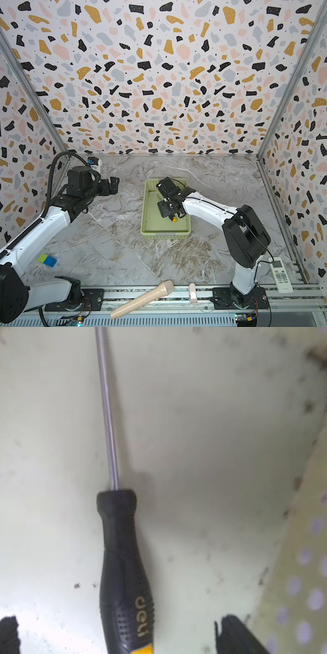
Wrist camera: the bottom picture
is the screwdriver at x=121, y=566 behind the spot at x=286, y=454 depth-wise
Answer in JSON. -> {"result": false}
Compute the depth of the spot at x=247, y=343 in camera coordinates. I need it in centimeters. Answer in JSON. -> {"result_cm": 17.4}
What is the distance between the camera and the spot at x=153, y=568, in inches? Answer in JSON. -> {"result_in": 6.8}
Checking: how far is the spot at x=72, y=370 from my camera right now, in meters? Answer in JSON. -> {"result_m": 0.158}
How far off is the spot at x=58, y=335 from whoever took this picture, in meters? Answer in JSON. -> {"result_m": 0.156}
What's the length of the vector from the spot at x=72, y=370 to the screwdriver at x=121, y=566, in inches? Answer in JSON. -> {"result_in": 4.0}
